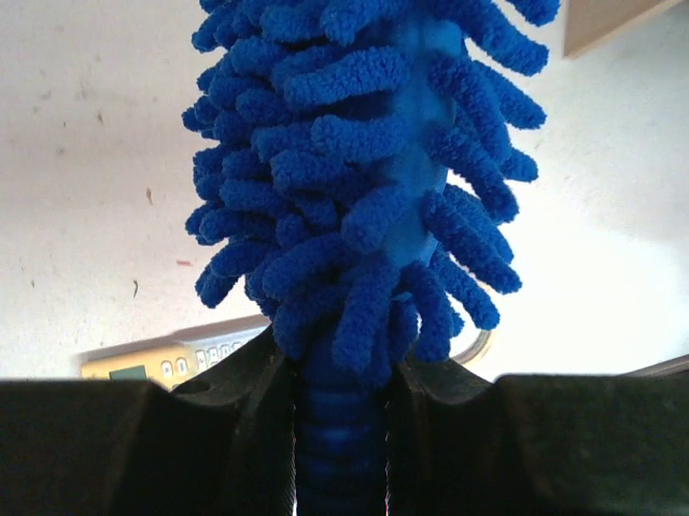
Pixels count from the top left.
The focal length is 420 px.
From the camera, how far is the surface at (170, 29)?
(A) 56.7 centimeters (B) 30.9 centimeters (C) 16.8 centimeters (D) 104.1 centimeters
B
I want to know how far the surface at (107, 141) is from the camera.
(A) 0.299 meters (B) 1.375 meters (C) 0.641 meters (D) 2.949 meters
A
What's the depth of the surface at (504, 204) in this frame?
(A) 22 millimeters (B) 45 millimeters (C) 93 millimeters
C
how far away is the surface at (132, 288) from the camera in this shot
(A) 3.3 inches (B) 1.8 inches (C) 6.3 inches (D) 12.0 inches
D
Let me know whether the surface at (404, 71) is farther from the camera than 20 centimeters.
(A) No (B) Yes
A
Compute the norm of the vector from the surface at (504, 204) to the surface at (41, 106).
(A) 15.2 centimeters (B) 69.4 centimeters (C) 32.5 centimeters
C
